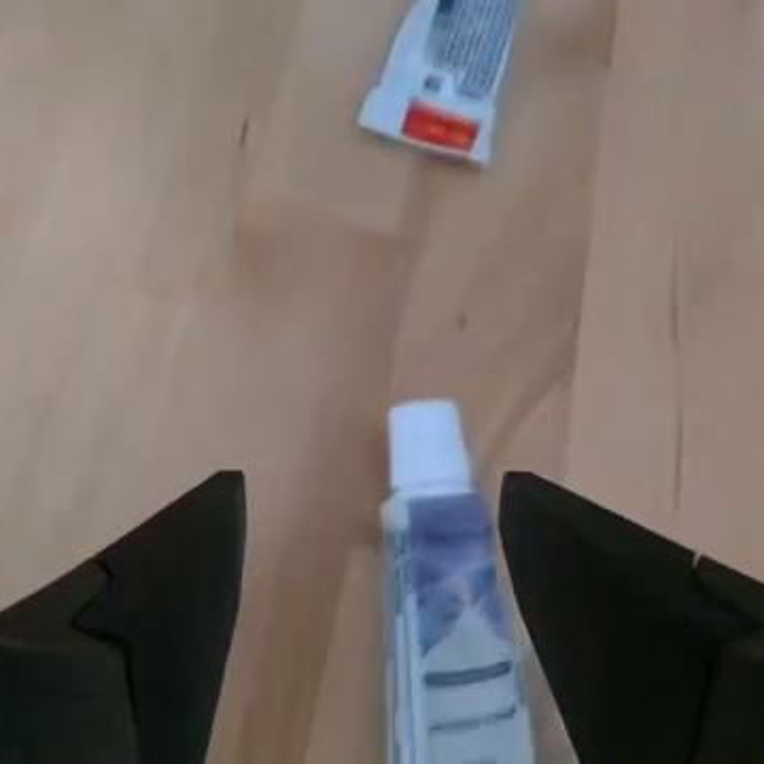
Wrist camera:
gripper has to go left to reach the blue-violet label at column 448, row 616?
No
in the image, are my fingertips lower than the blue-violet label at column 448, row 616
No.
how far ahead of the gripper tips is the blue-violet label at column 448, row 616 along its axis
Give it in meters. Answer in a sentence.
The forward offset of the blue-violet label at column 448, row 616 from the gripper's fingertips along the gripper's pointing direction is 0.013 meters.
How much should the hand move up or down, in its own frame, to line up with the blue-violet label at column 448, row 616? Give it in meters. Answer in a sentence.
The TCP, moving up or down in gripper coordinates to center on the blue-violet label at column 448, row 616, needs to go 0.031 meters down.
